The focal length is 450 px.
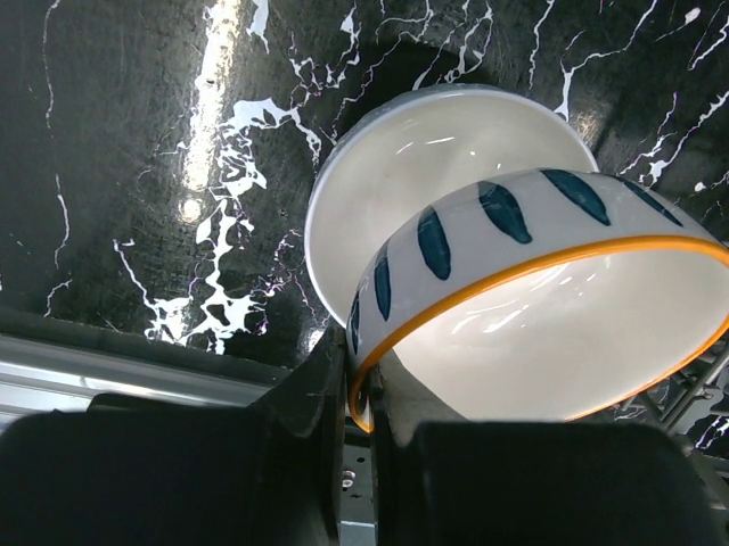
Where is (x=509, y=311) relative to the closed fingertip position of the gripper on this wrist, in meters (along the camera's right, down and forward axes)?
(0.057, -0.006, 0.022)

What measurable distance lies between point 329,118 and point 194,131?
0.063 metres

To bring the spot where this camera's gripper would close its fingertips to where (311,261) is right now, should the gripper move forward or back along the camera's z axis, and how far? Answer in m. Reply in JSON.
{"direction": "forward", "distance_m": 0.026}

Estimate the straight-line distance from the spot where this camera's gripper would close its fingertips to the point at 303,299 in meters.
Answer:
0.117

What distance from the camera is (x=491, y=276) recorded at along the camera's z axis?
3.63 inches

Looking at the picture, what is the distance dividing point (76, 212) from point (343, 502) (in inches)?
11.68

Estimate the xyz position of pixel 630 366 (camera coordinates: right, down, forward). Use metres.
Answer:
(0.093, 0.032, 0.155)

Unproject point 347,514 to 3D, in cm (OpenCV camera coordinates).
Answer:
(-1.6, 20.7, 38.4)

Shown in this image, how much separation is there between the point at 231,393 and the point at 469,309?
20.0 centimetres

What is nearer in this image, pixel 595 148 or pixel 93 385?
pixel 595 148

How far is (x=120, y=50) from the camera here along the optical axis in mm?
183

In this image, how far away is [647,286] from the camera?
144 millimetres

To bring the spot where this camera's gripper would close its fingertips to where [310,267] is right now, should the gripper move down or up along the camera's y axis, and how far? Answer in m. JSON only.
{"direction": "up", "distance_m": 0.023}

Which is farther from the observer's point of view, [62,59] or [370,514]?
[370,514]

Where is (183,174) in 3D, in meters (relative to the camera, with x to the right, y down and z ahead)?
(-0.088, -0.050, 0.214)

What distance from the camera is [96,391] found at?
28.6 cm

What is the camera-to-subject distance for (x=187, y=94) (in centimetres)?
19.5

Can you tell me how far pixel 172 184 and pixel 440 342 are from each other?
14.9cm

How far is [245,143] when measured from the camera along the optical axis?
0.685 ft

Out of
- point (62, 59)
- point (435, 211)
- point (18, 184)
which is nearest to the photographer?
point (435, 211)

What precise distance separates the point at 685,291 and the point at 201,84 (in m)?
0.200

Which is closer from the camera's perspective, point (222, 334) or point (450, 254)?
point (450, 254)

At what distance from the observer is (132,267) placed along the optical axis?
24.0cm

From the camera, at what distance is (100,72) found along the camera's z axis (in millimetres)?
187

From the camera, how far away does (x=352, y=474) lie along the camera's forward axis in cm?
35.2

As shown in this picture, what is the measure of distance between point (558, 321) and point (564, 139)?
0.068 meters

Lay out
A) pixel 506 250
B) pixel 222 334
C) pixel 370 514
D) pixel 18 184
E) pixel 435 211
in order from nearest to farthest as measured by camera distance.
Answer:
pixel 506 250 → pixel 435 211 → pixel 18 184 → pixel 222 334 → pixel 370 514
